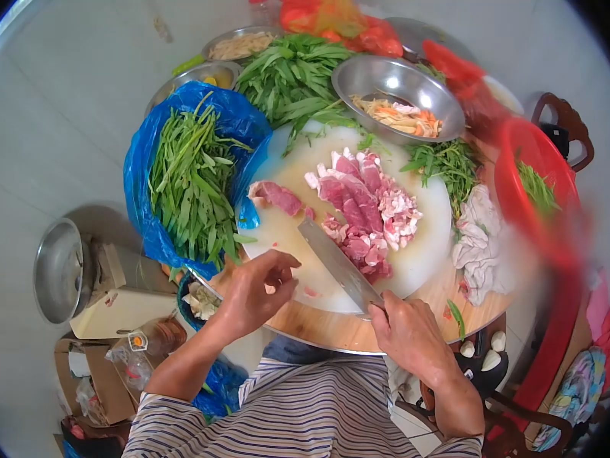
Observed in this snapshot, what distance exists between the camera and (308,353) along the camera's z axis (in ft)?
1.531

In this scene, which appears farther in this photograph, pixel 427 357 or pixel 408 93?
pixel 408 93

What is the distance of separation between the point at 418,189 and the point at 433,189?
0.114 feet

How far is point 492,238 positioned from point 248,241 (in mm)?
485

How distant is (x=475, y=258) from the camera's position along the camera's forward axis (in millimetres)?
363

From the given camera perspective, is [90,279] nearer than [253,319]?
No

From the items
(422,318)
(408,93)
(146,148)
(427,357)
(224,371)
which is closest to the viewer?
(427,357)

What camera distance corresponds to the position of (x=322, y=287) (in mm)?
380

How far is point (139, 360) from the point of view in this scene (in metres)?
0.869

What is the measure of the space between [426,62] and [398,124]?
400mm

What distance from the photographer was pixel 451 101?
1.378 ft

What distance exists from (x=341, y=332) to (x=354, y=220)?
196 mm

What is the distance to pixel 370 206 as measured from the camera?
0.393 m

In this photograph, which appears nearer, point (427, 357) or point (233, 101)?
point (427, 357)

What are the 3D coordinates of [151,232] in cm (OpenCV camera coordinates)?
(-27.2, 0.5, 35.5)

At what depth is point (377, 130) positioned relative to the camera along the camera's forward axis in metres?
0.423

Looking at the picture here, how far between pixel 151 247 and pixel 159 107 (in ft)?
0.932

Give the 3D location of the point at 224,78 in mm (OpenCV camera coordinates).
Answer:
(-230, -445, 559)

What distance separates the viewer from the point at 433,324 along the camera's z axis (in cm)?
25.2

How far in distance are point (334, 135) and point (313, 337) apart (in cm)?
40.4

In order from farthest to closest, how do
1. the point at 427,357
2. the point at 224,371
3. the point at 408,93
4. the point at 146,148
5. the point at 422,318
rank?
the point at 224,371, the point at 408,93, the point at 146,148, the point at 422,318, the point at 427,357

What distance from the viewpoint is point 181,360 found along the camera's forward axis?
27.2cm

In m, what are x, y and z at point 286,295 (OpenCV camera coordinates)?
(-0.024, 0.090, 0.313)
